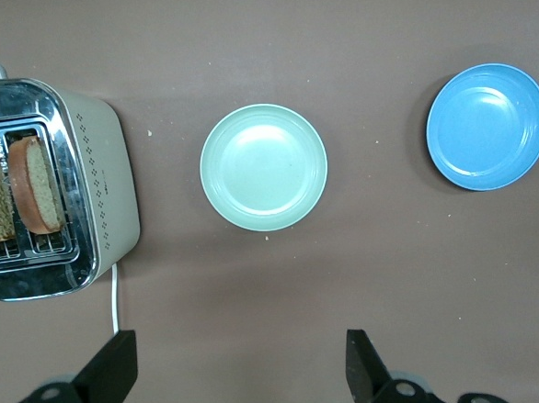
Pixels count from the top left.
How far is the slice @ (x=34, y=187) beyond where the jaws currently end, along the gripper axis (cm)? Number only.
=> 19.8
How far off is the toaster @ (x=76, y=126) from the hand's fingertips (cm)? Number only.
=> 35.0
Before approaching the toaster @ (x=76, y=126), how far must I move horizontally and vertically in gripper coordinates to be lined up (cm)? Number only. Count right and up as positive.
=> (-20.5, 12.9)
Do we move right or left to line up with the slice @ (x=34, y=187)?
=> left
